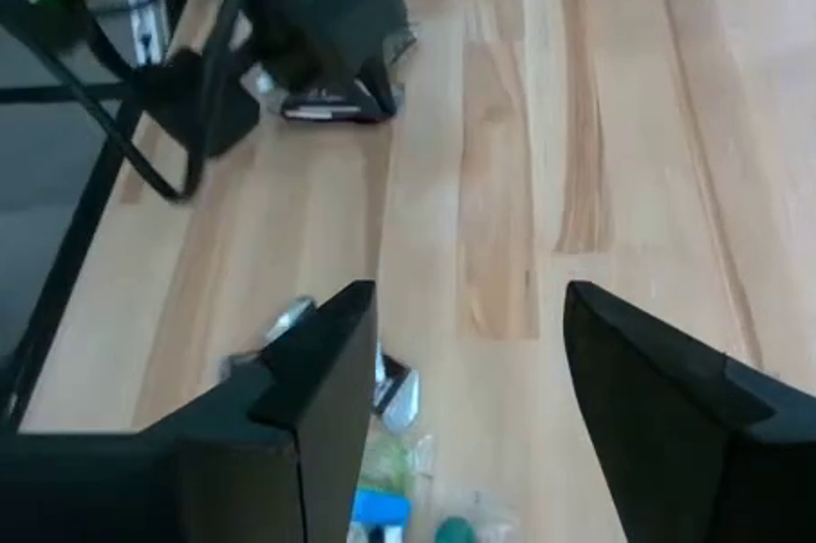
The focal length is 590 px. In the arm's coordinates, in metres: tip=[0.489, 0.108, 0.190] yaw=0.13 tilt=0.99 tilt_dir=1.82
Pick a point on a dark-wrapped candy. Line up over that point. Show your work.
Dark-wrapped candy: at (329, 107)
Going straight down, the gripper lands at: (527, 498)
Offset right in the image: about -0.106 m
Offset up in the image: about 0.233 m
Image right, in the arm's axes = (cos(yaw), sin(yaw)) = (cos(0.13), sin(0.13)) = (0.992, 0.130)
Image up, in the arm's axes = (-sin(yaw), cos(yaw)) = (-0.130, 0.992)
Move = offset right * image right + offset up * image up = -0.106 * (0.992, 0.130) + 0.233 * (-0.130, 0.992) = (-0.135, 0.217) m
Goal = tip + move = (0.489, 0.108) + (-0.135, 0.217) = (0.354, 0.325) m
Length of the move = sqrt((-0.135)^2 + 0.217^2) = 0.256 m
Lined up before moving (within 0.02 m)? 0.256 >= 0.02, so no
